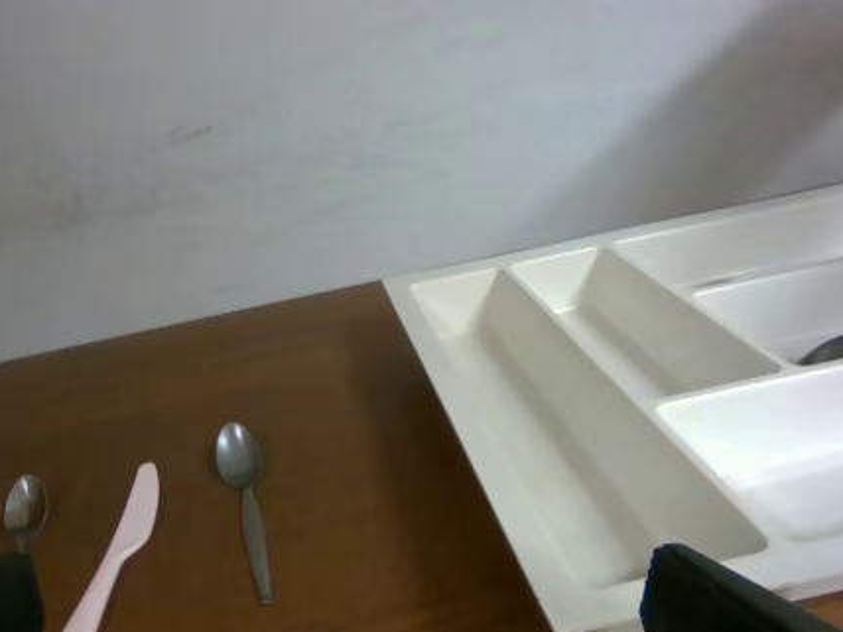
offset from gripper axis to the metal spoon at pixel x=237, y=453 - 7 cm left and 16 cm down
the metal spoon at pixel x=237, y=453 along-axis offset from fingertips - 26 cm
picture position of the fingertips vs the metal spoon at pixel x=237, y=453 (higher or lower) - lower
